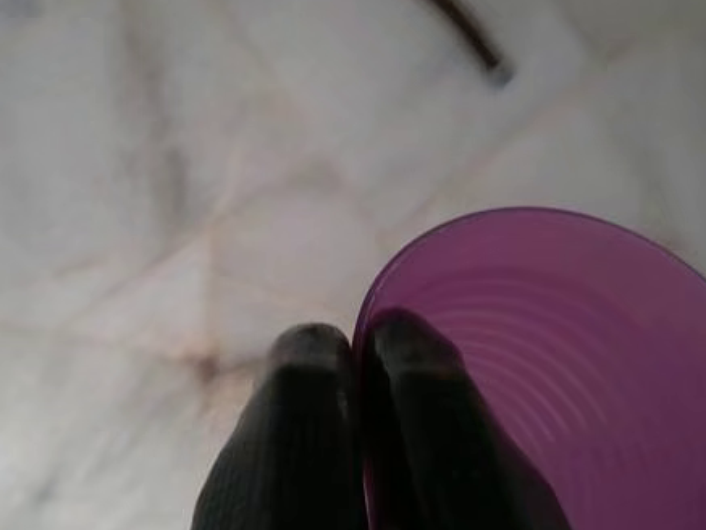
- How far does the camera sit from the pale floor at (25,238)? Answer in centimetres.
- 68.0 cm
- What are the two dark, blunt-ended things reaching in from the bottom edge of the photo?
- They are the fingers of the gripper.
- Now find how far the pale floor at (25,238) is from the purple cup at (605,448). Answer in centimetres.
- 68.1 cm
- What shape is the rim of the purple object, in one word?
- Round
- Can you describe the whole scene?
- A dark two-fingered gripper is at the rim of a purple, ridged, cup- or bowl-like container, with one finger on each side of the rim. The container is on a pale, marble-patterned surface with brownish veins. Part of a thin, dark object with a lighter tip shows at the top edge.
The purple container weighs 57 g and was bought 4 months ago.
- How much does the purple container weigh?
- The purple container weighs 57 g.
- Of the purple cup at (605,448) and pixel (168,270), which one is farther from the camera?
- Pixel (168,270)
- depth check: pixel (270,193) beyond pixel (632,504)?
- Yes
